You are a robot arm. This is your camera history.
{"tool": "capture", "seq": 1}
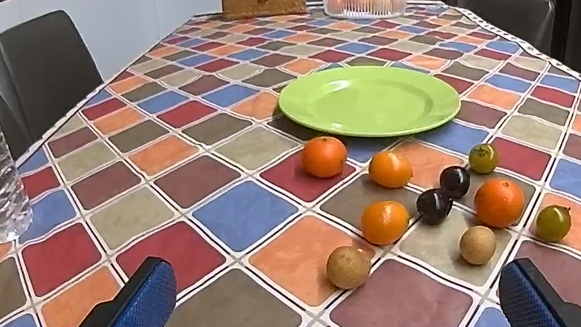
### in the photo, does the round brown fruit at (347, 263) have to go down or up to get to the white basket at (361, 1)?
Up.

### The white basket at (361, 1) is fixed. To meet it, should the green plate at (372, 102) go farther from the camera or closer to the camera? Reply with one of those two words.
Farther.

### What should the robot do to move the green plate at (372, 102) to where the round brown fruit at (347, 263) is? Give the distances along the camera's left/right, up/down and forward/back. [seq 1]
Left by 3.7 centimetres, down by 12.7 centimetres and back by 25.9 centimetres.

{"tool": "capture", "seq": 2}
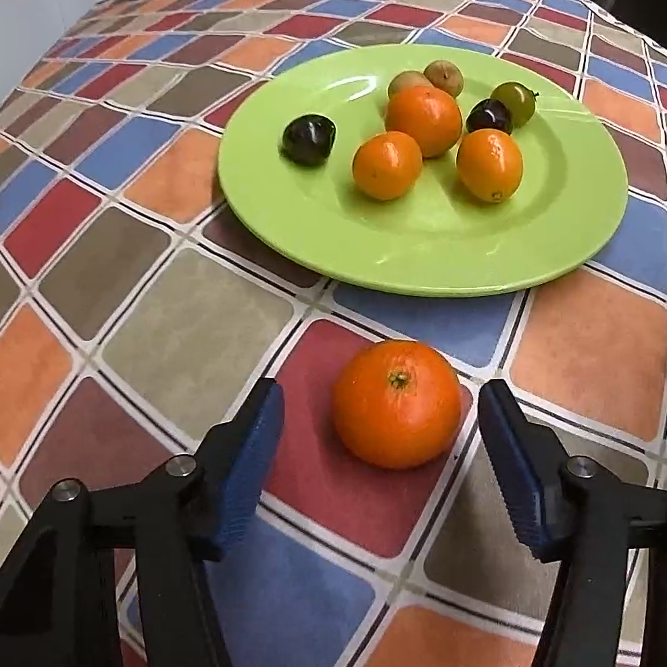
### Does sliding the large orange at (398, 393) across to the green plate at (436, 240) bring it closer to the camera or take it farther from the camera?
Farther.

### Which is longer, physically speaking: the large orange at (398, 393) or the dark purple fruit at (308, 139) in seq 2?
The large orange.

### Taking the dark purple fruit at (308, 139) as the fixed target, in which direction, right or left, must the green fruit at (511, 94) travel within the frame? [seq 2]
Left.

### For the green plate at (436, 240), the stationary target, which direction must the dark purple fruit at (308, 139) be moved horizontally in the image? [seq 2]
Right.

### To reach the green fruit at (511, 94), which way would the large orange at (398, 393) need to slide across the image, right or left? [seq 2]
Right.

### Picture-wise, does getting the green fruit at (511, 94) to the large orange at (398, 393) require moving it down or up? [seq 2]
Down.

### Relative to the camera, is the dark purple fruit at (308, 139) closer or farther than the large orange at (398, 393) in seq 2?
Farther.

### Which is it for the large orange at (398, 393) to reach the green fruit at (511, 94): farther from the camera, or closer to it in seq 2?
Farther.

